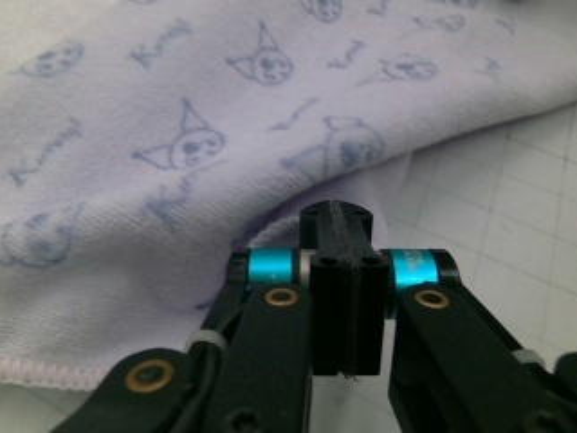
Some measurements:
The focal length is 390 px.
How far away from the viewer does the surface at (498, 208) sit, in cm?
Estimated at 14 centimeters.

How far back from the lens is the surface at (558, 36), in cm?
About 19 centimeters.

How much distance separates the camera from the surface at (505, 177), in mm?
I'd estimate 152 millimeters.

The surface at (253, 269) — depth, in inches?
Close to 3 inches.

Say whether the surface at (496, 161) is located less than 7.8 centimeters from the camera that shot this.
No.

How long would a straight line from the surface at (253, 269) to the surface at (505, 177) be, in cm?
Roughly 12 centimeters.

